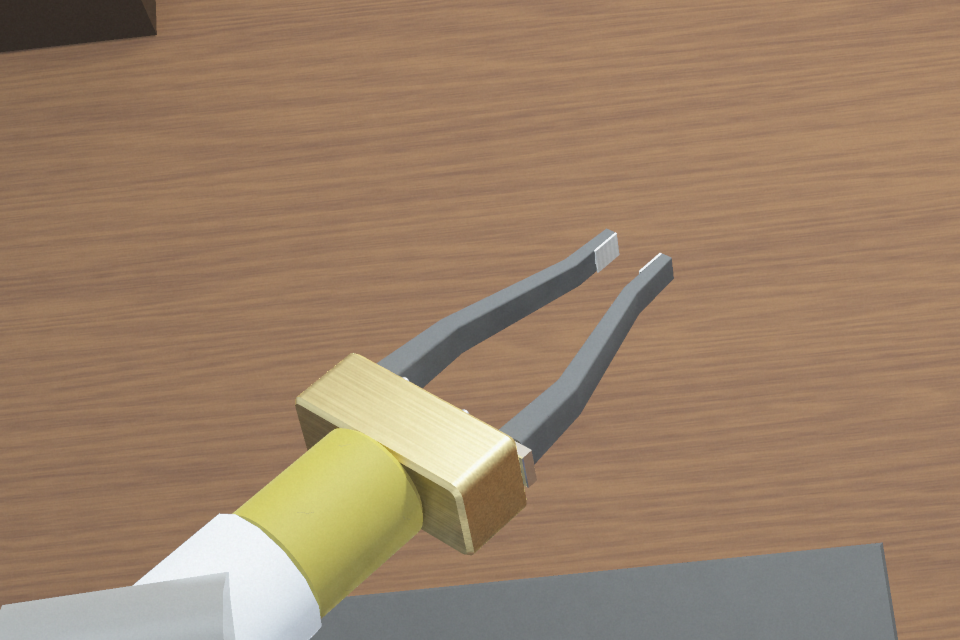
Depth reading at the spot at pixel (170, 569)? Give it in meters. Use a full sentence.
By my estimate, the spot at pixel (170, 569) is 0.78 meters from the camera.
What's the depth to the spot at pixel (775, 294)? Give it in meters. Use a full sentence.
The distance from the camera to the spot at pixel (775, 294) comes out to 2.04 meters.
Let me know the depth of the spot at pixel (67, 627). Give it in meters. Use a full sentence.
Relative to the camera, the spot at pixel (67, 627) sits at a depth of 0.76 meters.
